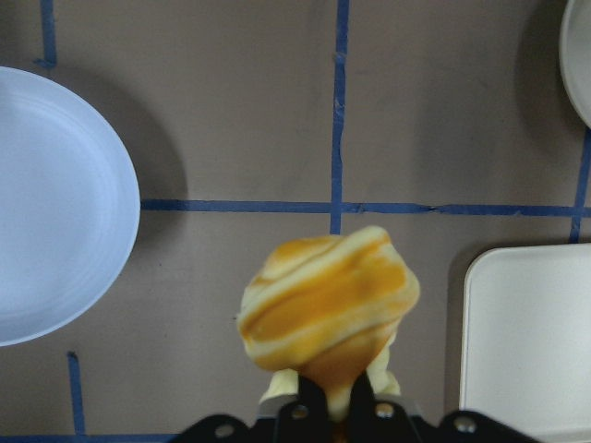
Depth estimate for the point at 89,356, please. Give it in m.
Answer:
0.409
Work out how far the point at 161,153 is from the camera's viewpoint. Give it in m.
Answer:
0.374
Estimate the real-world distance between the point at 512,80 and the point at 162,196. Give it in m.
Answer:
0.328
Depth estimate for the point at 63,165, please. Give it in m.
Answer:
0.368
